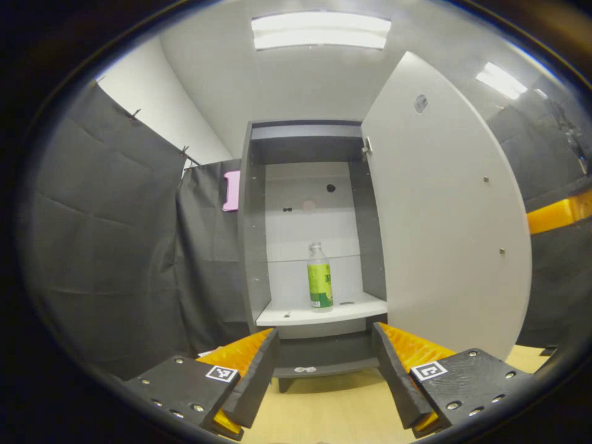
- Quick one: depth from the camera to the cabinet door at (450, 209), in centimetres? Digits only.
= 23.5
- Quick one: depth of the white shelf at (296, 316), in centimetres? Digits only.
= 46.1
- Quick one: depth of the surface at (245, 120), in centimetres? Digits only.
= 244.1
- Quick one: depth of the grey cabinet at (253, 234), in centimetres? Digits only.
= 57.3
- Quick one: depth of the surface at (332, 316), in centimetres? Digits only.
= 43.1
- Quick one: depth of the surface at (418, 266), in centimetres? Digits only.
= 32.3
